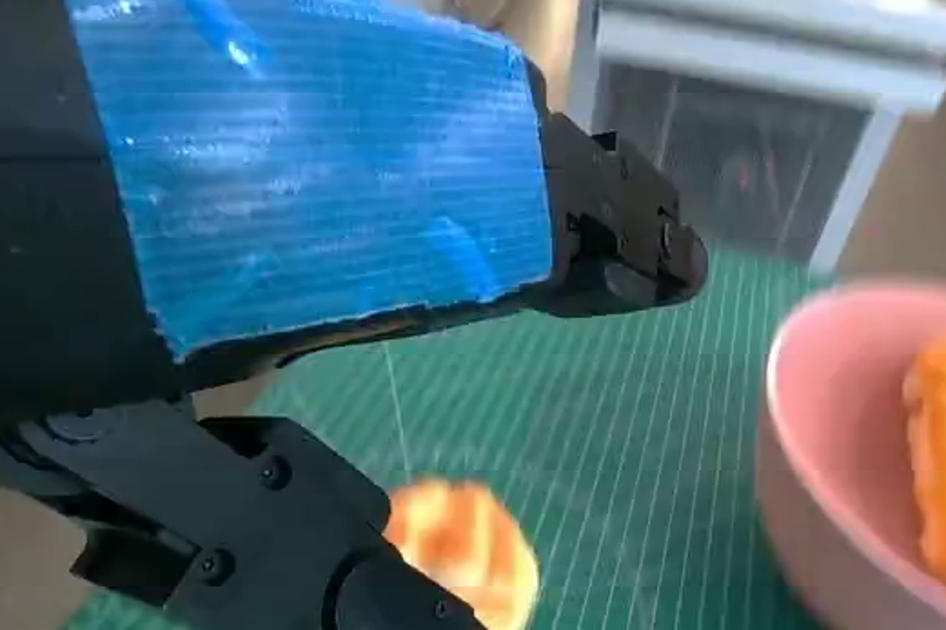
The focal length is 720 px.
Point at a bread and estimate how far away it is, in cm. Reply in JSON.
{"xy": [451, 529], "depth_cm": 26.4}
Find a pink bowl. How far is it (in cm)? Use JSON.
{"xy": [823, 403], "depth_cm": 32.6}
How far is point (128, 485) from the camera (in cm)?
6.8
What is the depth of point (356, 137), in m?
0.062
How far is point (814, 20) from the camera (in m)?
1.096
